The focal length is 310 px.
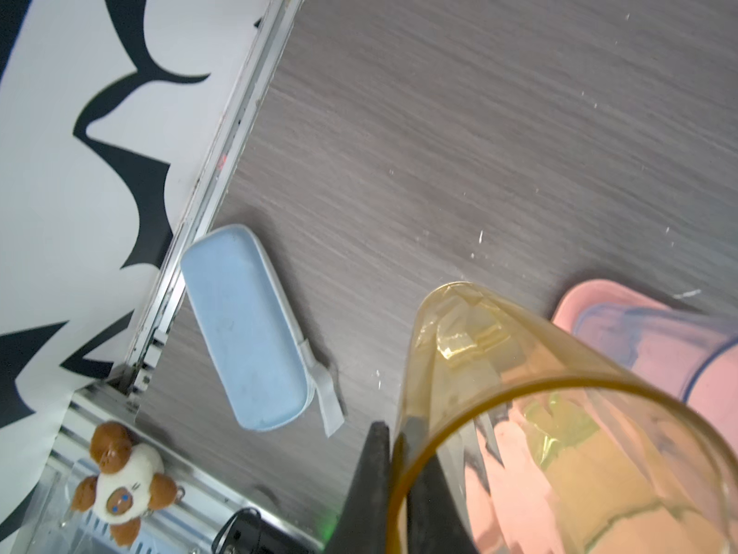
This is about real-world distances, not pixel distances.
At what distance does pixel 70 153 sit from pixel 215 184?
4.63 inches

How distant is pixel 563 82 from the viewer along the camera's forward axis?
0.256 m

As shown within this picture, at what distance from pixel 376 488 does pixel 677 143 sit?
35.6cm

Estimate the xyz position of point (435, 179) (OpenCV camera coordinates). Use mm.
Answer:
(64, -86, 285)

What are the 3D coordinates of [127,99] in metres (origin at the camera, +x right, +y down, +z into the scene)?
(-0.204, -0.141, 0.277)

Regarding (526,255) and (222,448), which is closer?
(526,255)

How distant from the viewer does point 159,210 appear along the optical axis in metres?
0.360

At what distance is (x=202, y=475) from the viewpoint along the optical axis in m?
0.358

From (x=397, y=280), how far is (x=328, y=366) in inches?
4.26

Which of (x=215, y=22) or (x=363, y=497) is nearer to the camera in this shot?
(x=363, y=497)

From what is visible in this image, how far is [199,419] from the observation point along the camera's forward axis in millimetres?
354

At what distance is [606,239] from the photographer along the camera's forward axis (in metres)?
0.261

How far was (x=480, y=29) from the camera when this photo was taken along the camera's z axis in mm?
265

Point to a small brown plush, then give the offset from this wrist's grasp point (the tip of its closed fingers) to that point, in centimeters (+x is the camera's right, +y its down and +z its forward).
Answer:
[121, 479], offset (-24.5, 13.5, 23.5)

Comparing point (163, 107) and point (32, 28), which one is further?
point (163, 107)

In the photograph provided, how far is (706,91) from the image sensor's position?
0.772ft

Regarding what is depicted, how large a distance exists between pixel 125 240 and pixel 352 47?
0.293m

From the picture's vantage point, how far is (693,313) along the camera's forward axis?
247 mm
